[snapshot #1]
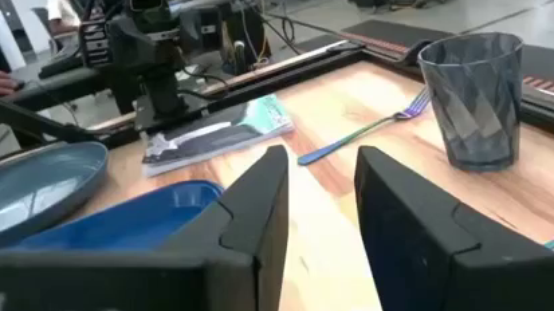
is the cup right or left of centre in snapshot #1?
right
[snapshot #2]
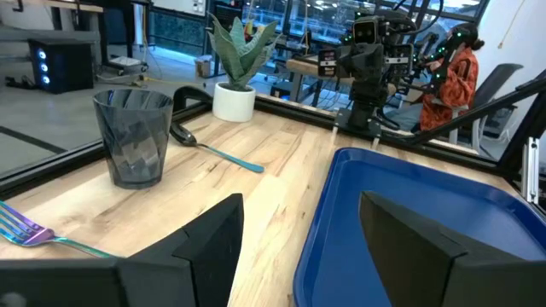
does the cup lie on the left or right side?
left
